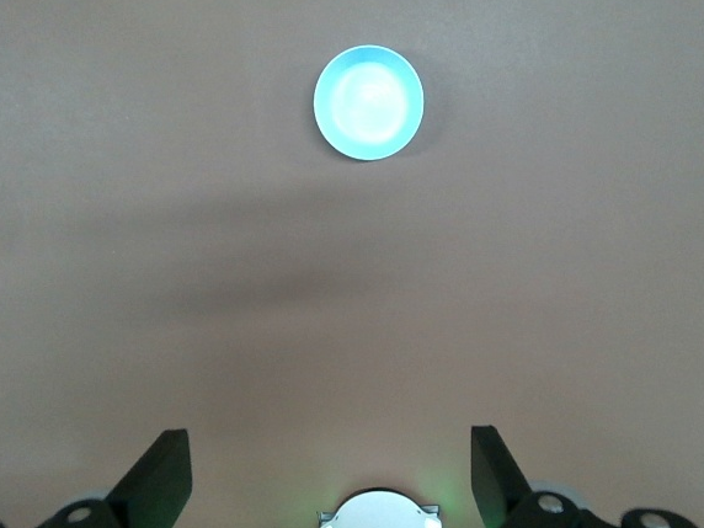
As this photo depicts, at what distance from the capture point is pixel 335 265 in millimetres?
613

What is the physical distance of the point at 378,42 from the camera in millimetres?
535

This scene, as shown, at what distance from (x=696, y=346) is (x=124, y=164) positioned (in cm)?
77.8

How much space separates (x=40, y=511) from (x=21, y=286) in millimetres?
375

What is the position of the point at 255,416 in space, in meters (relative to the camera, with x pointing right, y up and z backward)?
(-0.138, -0.218, -0.684)

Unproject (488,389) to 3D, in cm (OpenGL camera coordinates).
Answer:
(18.9, -17.4, -65.6)

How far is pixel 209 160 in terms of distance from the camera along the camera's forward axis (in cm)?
58.2

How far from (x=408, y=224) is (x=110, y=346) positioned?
0.44 m

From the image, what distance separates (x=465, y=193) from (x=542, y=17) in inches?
8.27

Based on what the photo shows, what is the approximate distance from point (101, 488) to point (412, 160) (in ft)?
2.21

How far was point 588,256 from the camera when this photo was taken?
0.59 m

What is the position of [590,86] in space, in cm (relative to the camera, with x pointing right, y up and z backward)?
(27.4, 20.4, -53.6)

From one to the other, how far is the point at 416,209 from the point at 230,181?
231 mm

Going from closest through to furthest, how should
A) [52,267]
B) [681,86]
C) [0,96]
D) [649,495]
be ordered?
[681,86] < [0,96] < [52,267] < [649,495]

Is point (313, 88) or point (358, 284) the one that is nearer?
point (313, 88)

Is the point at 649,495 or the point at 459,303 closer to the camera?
the point at 459,303

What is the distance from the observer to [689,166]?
1.826ft

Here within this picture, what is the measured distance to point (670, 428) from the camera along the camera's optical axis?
2.174ft

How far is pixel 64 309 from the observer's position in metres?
0.65

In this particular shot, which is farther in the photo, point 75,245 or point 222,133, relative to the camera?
point 75,245

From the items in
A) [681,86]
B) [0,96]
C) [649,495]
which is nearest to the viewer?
[681,86]

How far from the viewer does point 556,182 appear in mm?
570

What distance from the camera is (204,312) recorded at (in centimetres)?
64.0
